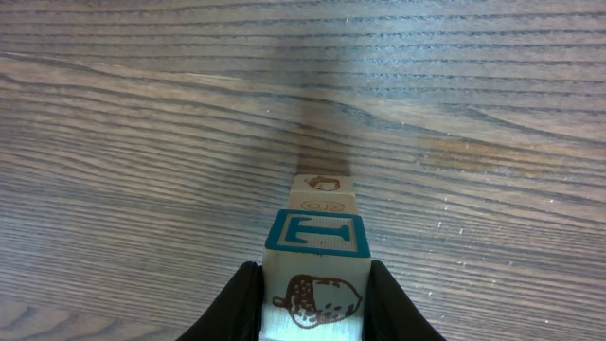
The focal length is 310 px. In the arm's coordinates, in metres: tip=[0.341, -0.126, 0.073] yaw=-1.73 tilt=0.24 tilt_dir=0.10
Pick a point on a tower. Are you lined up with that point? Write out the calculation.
Tower: at (322, 197)
Where the gripper would land: (300, 280)
Gap right in the picture ≈ 0.006 m
Gap up in the picture ≈ 0.011 m
Picture right, in the arm's axes = (cos(yaw), sin(yaw)) = (cos(-1.73), sin(-1.73)) = (-0.159, -0.987)
Picture up, in the arm's axes = (-sin(yaw), cos(yaw)) = (0.987, -0.159)
Move = gap right * picture right + gap up * picture up = 0.006 * (-0.159, -0.987) + 0.011 * (0.987, -0.159) = (0.010, -0.008) m
New position = tip + move = (0.341, -0.126) + (0.010, -0.008) = (0.351, -0.134) m
Length of the move = sqrt(0.010^2 + (-0.008)^2) = 0.013 m
Lined up (within 0.02 m)? 0.013 < 0.02, so yes
